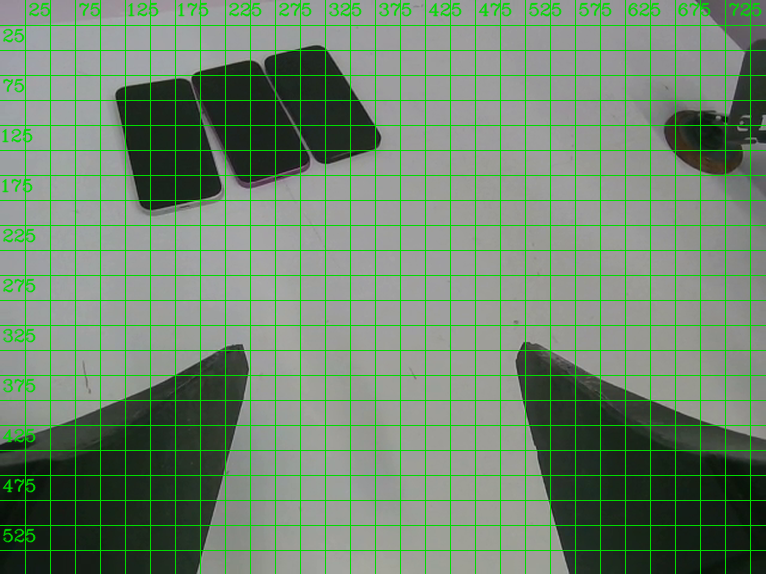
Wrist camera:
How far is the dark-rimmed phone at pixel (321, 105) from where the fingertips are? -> 38.8 cm
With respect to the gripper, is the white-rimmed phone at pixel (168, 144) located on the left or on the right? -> left
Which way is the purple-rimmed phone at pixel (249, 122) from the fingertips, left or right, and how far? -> left 12.9 cm
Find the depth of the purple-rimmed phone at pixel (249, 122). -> 44.6 cm
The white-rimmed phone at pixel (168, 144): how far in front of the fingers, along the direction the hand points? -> 28.9 cm
